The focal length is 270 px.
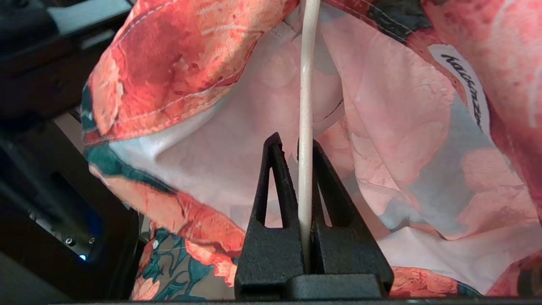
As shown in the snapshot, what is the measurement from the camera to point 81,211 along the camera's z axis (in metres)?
0.38

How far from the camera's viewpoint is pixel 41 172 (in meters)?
0.31

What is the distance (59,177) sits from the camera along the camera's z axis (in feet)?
1.10

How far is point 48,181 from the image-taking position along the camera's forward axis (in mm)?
321

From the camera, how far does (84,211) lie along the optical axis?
0.38 metres

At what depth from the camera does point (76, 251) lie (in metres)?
0.36

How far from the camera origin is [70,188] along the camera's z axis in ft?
1.17

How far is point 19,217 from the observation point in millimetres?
288
